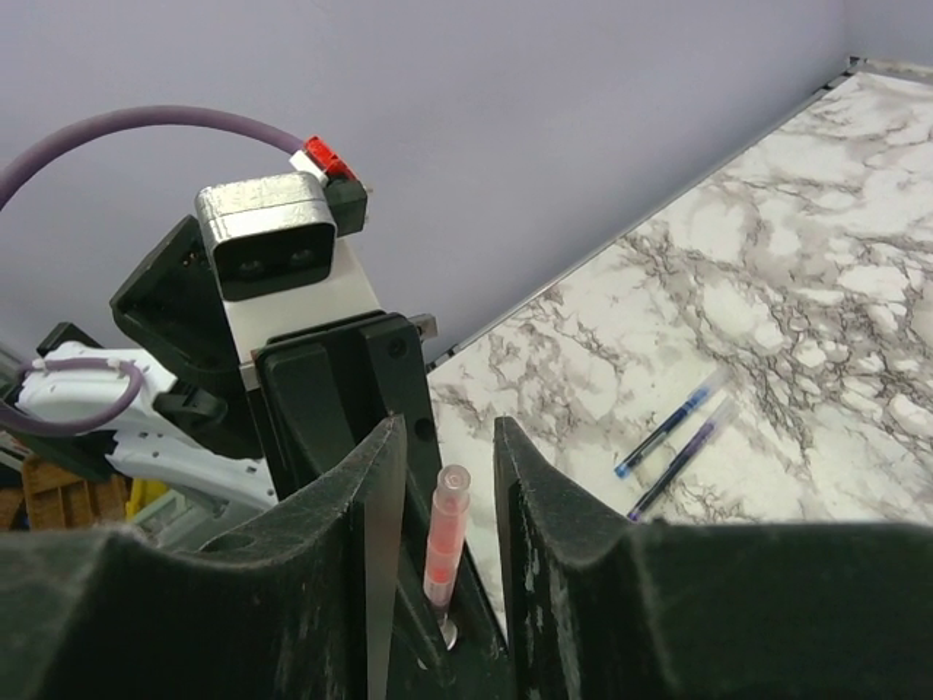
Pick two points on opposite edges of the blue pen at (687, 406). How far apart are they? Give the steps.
True span ~ 14.4 cm
Edges: (616, 473), (727, 370)
Span in the image = sqrt((727 - 616)**2 + (473 - 370)**2) = 151 px
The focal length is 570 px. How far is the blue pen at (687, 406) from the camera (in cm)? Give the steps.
Depth = focal length * true span / span in the image = 570 * 14.4 / 151 = 54.4 cm
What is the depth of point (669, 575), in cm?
3.1
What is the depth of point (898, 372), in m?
0.460
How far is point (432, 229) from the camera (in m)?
0.695
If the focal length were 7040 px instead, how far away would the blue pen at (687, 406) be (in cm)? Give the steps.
Depth = focal length * true span / span in the image = 7040 * 14.4 / 151 = 671.4 cm
